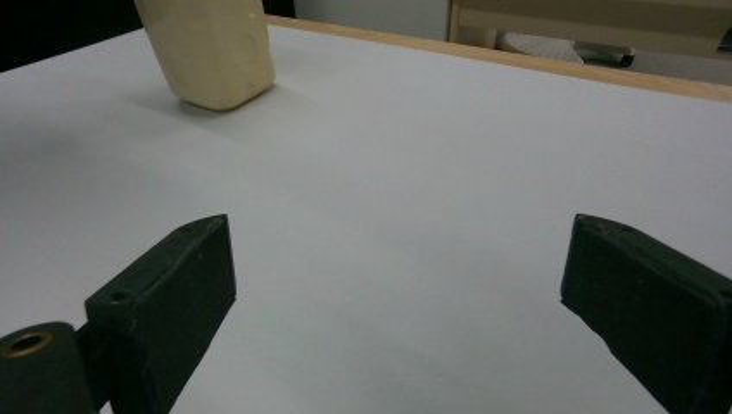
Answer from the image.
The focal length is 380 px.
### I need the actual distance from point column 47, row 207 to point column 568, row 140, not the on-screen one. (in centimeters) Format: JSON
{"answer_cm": 37.2}

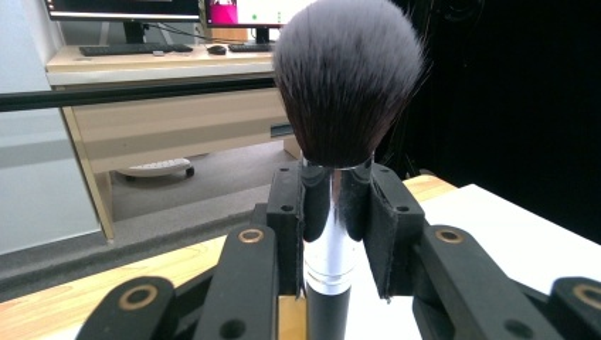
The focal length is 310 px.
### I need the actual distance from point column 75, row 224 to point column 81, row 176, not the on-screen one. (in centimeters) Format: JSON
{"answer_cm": 22.2}

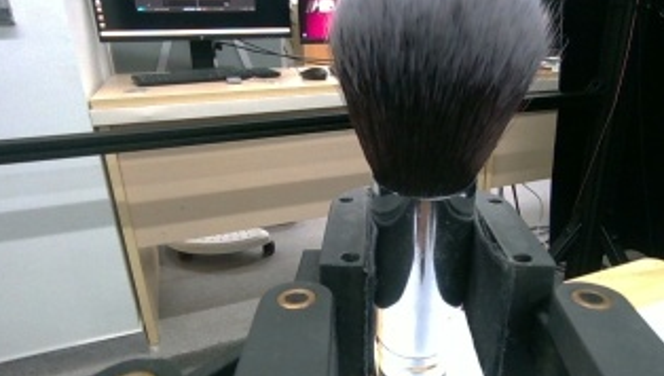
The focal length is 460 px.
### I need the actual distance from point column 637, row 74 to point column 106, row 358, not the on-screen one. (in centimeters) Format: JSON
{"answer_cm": 170.7}

